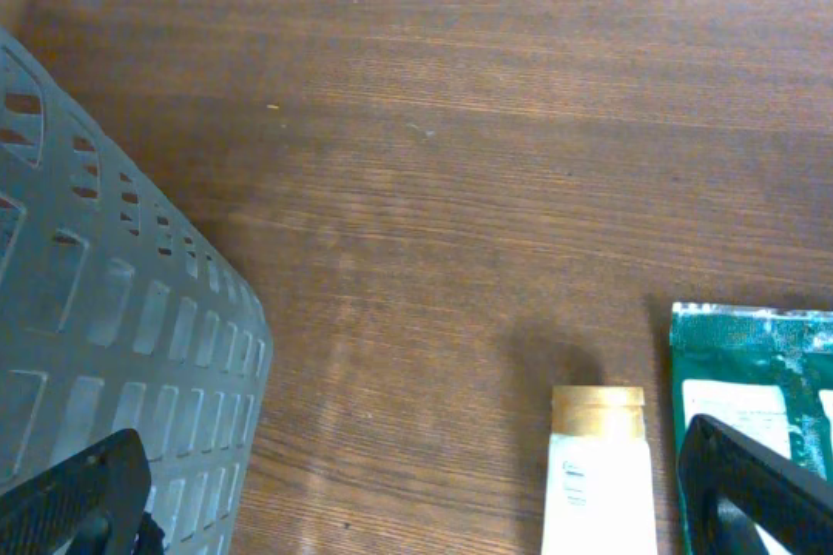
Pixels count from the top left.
Is the thin green packet left or right of the gripper, and by how much, in centimeters? A rough figure will do. Answer in a sentence.
Lining my fingers up with the thin green packet takes a sideways move of 21 cm right.
How far must I push the gripper forward so the fingertips line up with the thin green packet, in centimeters? A rough figure will do. Answer in a sentence.
The thin green packet lies ahead of the gripper tips, along the gripper axis, by 16 cm.
